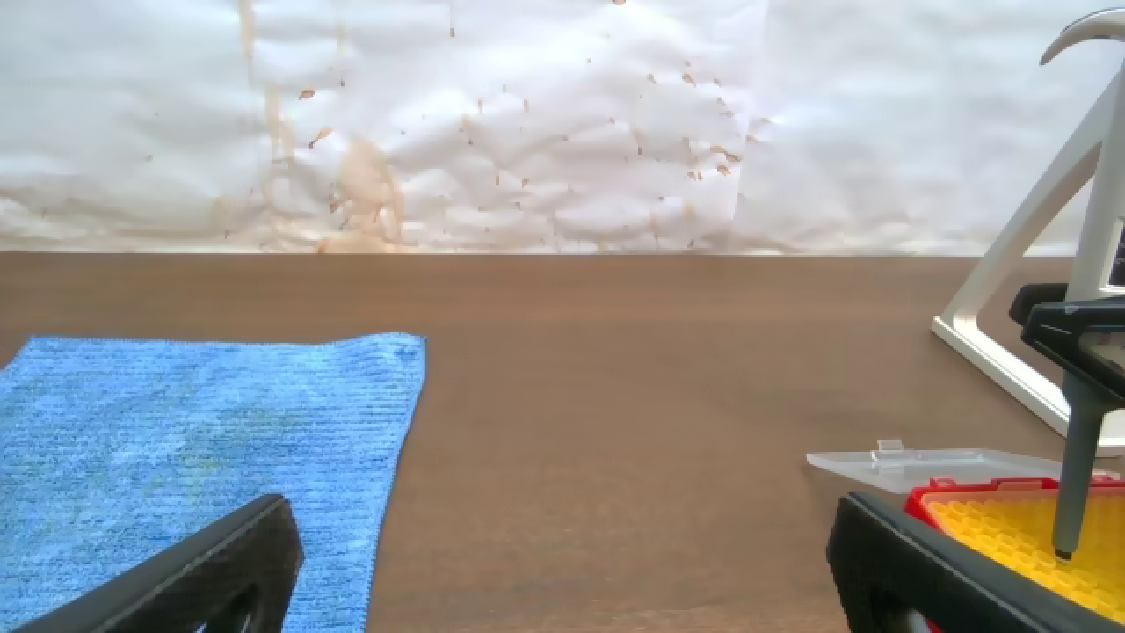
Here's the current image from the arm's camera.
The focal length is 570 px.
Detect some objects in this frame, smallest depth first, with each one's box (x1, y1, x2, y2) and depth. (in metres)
- red and yellow box: [905, 478, 1125, 624]; 0.261 m
- blue cloth: [0, 334, 425, 633]; 0.338 m

